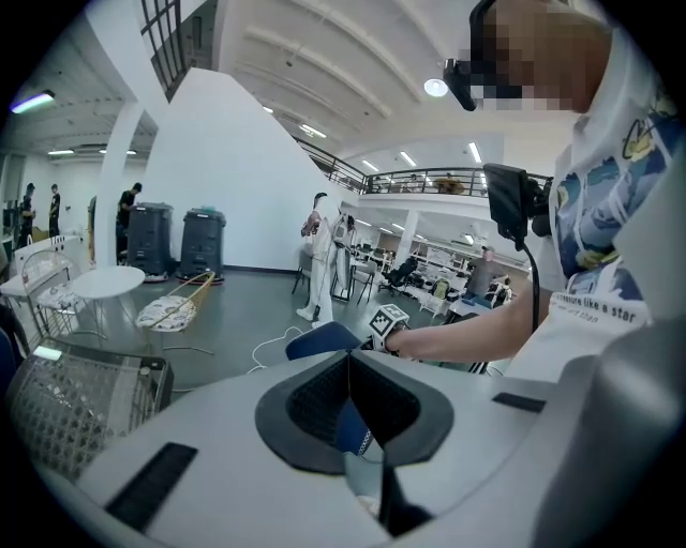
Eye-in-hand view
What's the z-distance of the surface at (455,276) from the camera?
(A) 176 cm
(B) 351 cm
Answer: (B)
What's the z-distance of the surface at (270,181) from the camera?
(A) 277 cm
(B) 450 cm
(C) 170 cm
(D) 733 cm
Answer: (A)
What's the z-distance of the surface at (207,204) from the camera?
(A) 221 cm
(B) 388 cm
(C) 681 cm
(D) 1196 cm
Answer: (A)
